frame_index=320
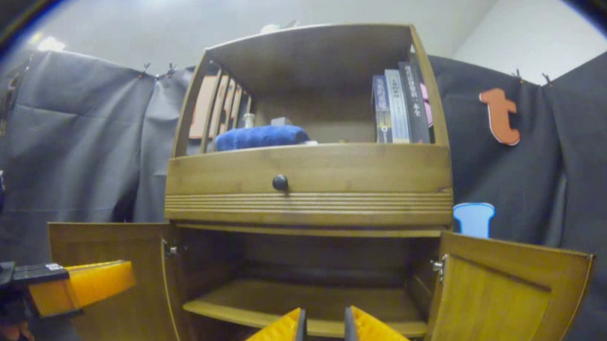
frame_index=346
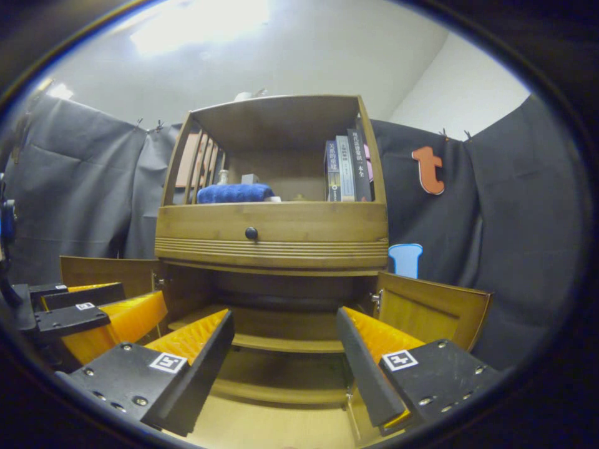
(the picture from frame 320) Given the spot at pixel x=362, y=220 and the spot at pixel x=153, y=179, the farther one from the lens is the spot at pixel x=153, y=179.
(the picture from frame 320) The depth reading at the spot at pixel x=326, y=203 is 0.337 m.
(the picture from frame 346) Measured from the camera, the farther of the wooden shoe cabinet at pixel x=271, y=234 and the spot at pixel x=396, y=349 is the wooden shoe cabinet at pixel x=271, y=234.
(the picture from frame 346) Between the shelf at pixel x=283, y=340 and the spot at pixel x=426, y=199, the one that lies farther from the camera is the spot at pixel x=426, y=199.
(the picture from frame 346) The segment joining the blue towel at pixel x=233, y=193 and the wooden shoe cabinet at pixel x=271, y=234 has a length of 0.138 m.
